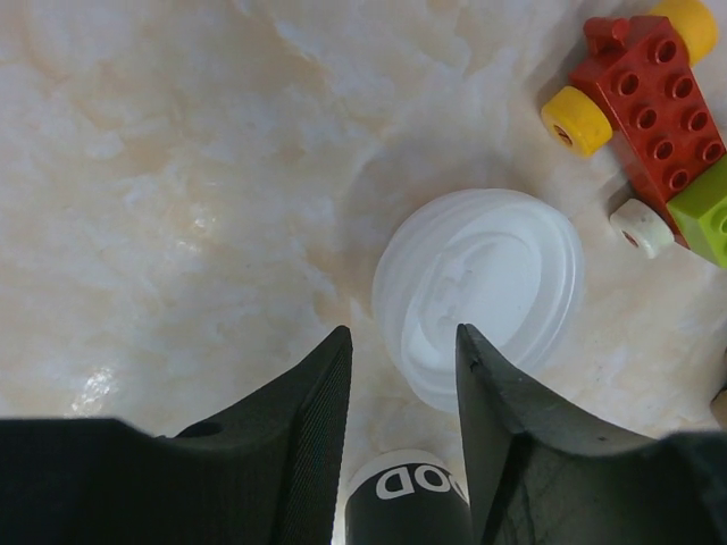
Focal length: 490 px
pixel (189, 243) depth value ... 20 cm.
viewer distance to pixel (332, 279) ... 22 cm.
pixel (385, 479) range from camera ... 26 cm.
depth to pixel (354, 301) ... 22 cm.
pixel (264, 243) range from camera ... 20 cm.
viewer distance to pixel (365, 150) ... 19 cm.
